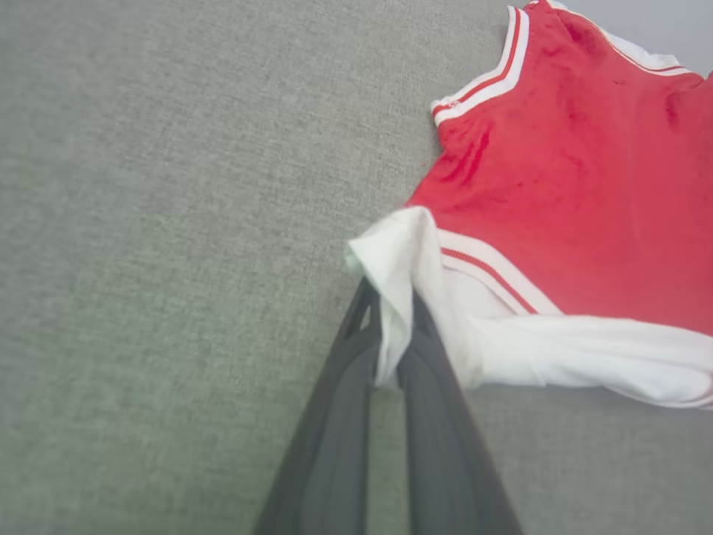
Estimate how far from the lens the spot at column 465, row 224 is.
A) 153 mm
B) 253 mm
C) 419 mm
A

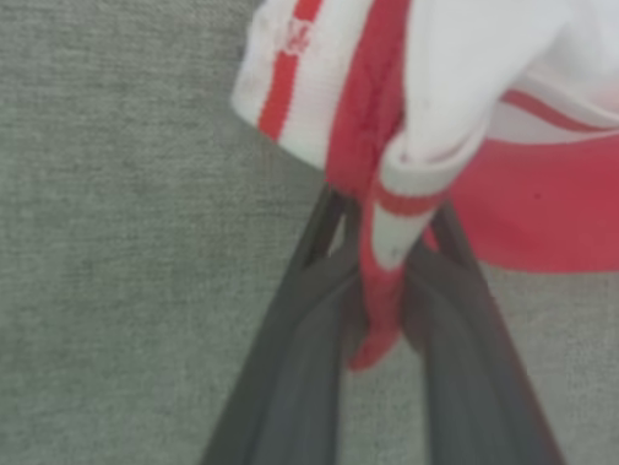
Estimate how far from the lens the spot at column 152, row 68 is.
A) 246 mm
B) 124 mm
B

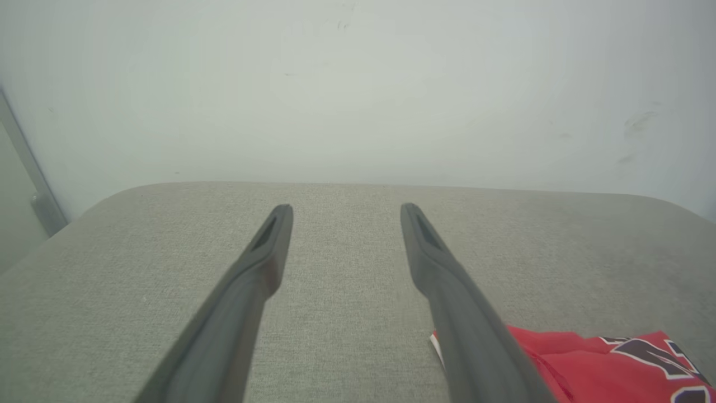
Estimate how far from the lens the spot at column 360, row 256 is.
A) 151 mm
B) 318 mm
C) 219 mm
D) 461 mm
B

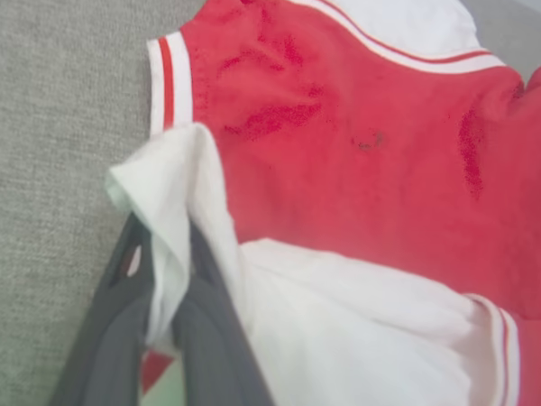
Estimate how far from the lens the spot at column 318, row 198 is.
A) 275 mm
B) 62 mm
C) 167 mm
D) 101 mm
C

